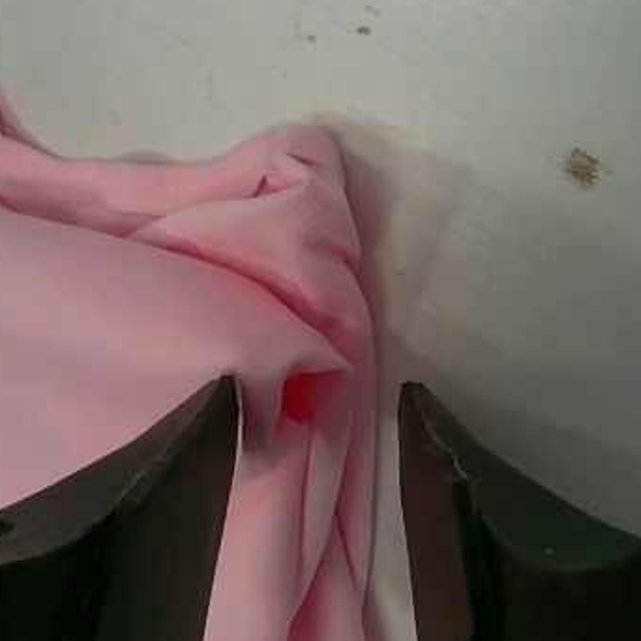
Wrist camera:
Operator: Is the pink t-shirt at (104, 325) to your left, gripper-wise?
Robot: yes
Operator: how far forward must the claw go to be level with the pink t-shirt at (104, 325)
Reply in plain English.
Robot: The along-axis distance from the fingertips to the pink t-shirt at (104, 325) works out to 0.031 metres.
